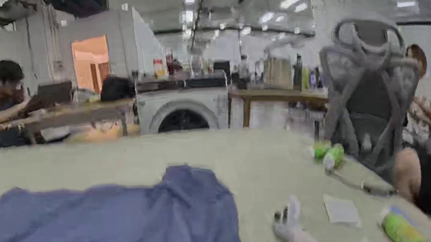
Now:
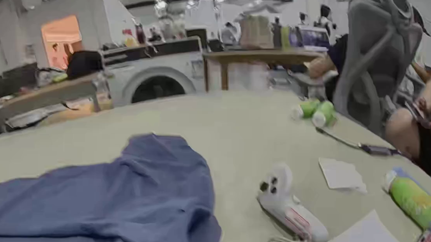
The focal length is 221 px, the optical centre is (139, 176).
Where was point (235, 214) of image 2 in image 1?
[253, 236]
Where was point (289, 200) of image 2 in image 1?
[296, 227]
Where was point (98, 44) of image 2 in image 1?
[126, 69]
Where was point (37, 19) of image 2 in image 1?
[68, 36]
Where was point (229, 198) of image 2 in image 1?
[249, 223]
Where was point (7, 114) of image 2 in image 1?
[40, 127]
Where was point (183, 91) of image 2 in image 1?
[207, 125]
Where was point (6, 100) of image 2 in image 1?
[42, 113]
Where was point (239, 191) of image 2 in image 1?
[257, 218]
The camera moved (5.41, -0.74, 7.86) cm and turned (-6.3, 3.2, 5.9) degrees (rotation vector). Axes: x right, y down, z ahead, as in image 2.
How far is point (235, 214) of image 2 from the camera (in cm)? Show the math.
In image 1: (253, 236)
Lens distortion: too large to triangulate
Depth by eye: about 29.2 cm
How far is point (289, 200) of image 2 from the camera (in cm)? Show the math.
In image 1: (296, 227)
Lens distortion: too large to triangulate
Depth by eye: about 24.4 cm
